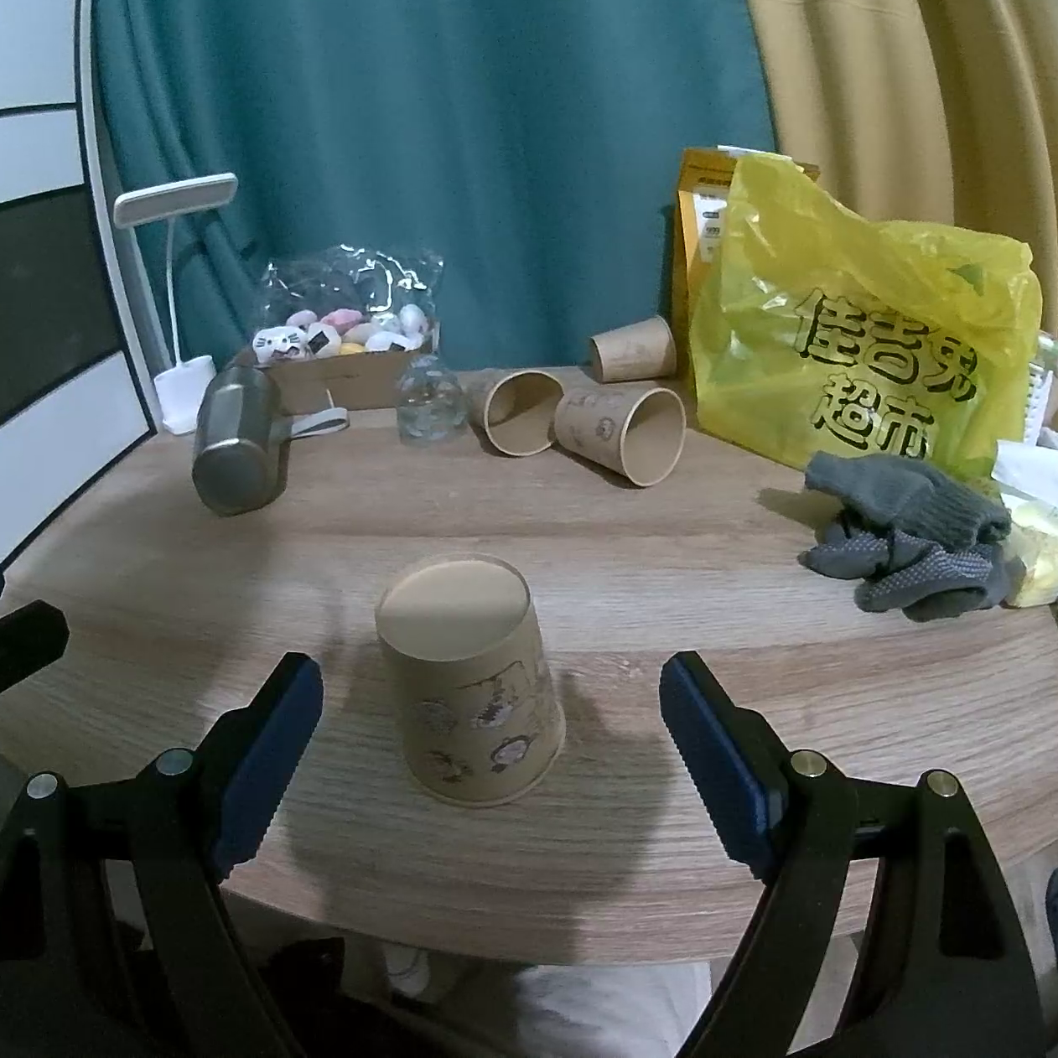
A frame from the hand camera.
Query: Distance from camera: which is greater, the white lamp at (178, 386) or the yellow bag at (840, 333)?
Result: the white lamp
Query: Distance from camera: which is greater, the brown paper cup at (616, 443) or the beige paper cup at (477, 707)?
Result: the brown paper cup
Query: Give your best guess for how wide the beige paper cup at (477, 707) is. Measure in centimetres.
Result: 5.1 cm
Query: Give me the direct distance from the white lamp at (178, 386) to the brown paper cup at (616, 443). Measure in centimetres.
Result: 55.8 cm
